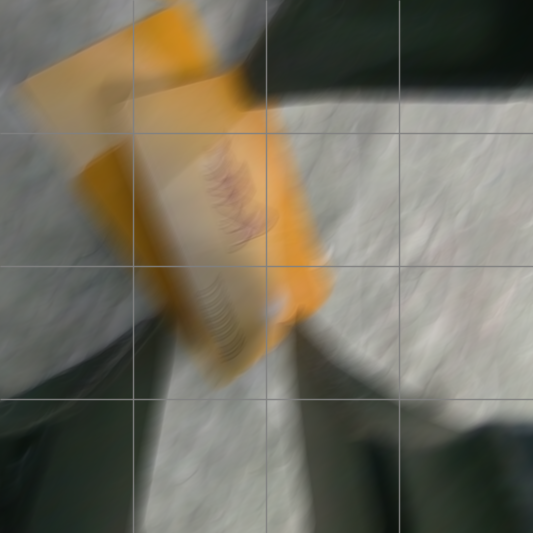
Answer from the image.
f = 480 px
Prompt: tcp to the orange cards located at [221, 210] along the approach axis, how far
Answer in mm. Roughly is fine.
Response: About 25 millimetres along the axis.

